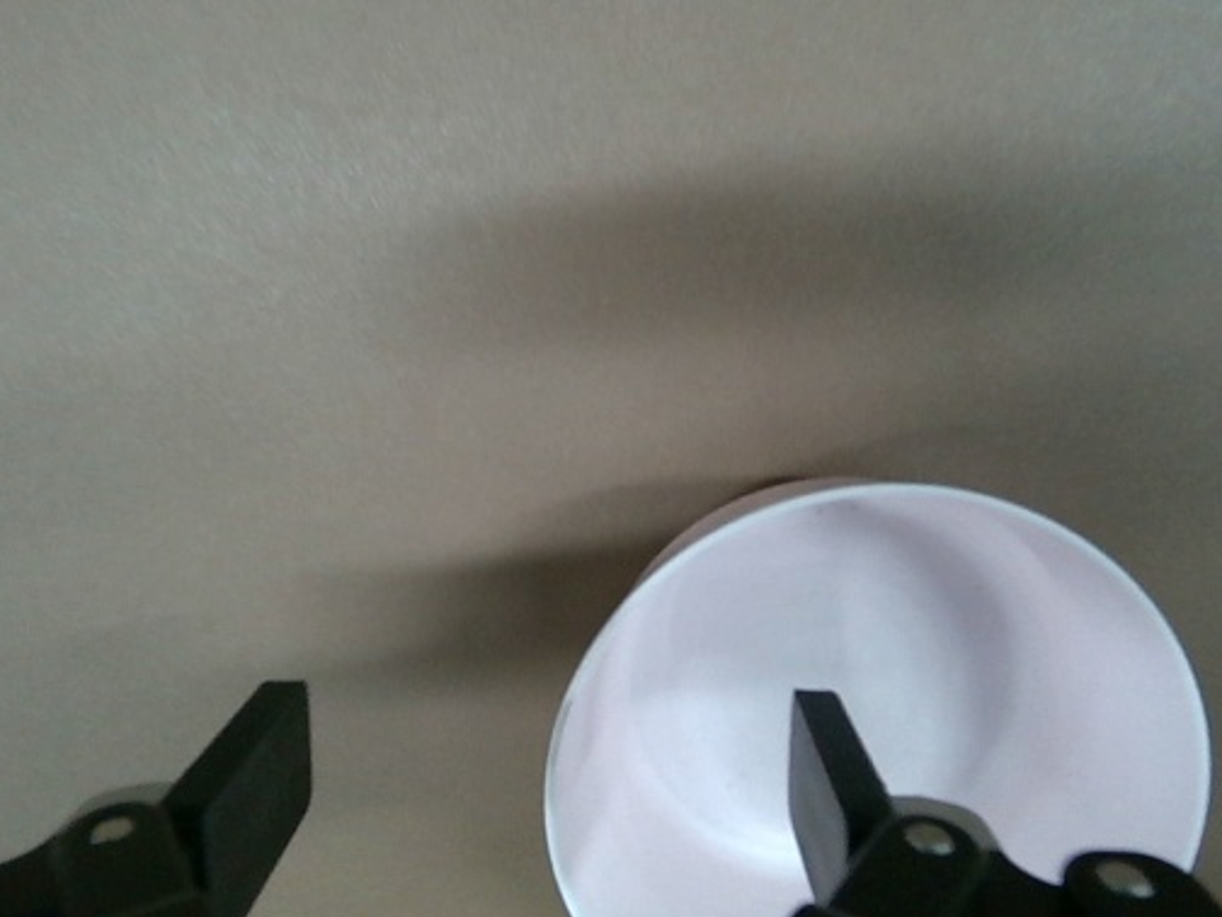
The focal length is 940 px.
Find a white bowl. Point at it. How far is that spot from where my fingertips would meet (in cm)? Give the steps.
Where the fingertips would meet: at (549, 754), depth ≈ 16.4 cm
White bowl: at (1014, 680), depth ≈ 20.3 cm
Ahead = object depth − fingertip depth = 20.3 − 16.4 = 3.9 cm
Right of the fingertips ≈ 9.9 cm
Down from the fingertips ≈ -0.1 cm
Distance = √(ahead² + right² + down²) = √(3.9² + 9.9² + (-0.1)²) = 10.6 cm
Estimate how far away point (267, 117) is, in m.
0.19
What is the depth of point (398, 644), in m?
0.21
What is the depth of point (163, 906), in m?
0.09
